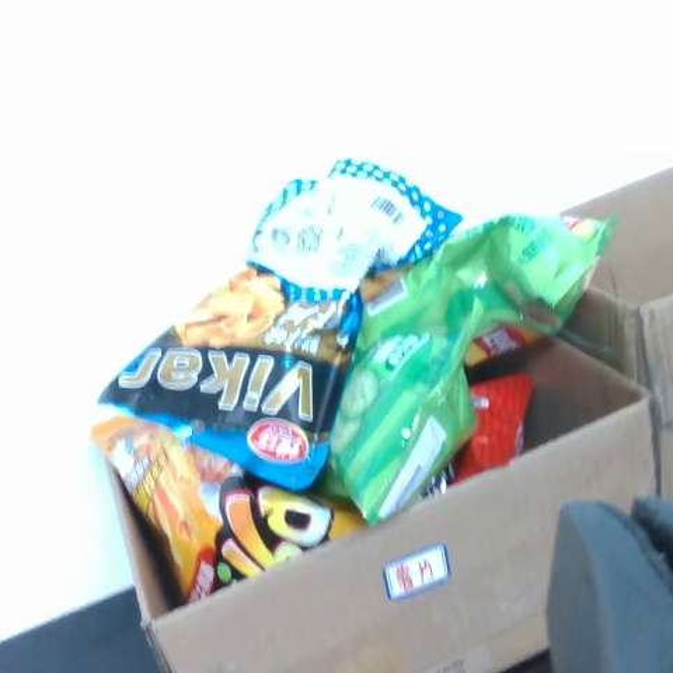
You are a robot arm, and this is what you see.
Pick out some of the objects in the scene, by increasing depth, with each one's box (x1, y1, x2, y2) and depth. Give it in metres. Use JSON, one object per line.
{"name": "green snack bag", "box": [329, 301, 482, 523], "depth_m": 0.442}
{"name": "blue black snack bag", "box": [100, 161, 460, 491], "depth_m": 0.486}
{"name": "orange snack bag", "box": [91, 414, 365, 603], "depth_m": 0.486}
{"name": "cardboard box", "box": [114, 342, 655, 673], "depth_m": 0.488}
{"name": "green snack bag", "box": [356, 216, 616, 352], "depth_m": 0.494}
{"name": "red snack bag", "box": [454, 373, 536, 484], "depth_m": 0.564}

